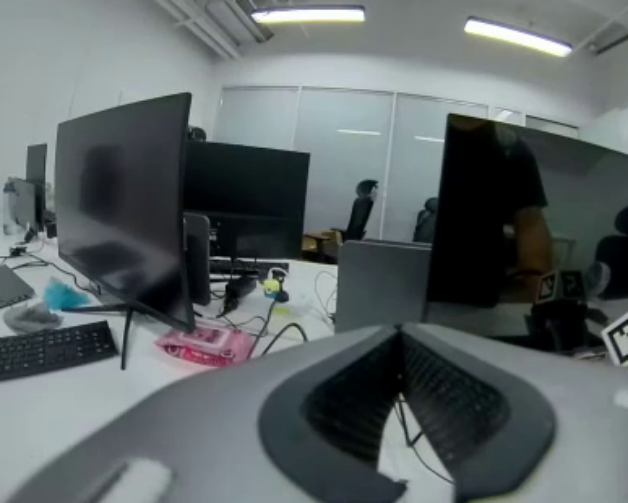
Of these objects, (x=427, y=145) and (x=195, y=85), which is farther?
(x=195, y=85)

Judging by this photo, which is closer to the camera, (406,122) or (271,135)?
(406,122)

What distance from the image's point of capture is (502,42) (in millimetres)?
1720

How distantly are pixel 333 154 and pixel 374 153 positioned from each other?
47.7 centimetres

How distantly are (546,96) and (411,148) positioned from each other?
200.0 centimetres

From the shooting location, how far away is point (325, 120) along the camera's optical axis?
264.0 centimetres

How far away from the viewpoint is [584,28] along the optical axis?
0.941 metres

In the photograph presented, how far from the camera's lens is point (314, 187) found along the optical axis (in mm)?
2850

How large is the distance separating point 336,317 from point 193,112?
3501 mm

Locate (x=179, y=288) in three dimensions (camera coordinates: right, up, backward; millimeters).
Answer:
(-212, -61, -391)

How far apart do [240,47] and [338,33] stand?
54.79 inches

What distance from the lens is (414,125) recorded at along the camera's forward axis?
2.347 meters

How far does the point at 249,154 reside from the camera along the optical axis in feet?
2.548

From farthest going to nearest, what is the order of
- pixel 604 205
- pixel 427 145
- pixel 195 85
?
pixel 195 85 → pixel 427 145 → pixel 604 205

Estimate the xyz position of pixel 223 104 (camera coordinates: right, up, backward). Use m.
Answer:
(-1.331, 1.890, -2.998)

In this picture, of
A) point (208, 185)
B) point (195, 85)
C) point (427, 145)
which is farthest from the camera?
point (195, 85)

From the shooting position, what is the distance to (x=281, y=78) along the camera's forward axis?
2.692 m

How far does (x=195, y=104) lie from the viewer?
9.522ft

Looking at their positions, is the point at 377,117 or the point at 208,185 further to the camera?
the point at 377,117

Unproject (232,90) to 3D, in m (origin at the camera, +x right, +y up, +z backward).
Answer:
(-1.210, 2.074, -2.917)

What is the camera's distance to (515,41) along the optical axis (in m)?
1.236

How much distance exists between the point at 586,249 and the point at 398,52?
313.2cm

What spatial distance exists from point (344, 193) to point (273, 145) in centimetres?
108.4
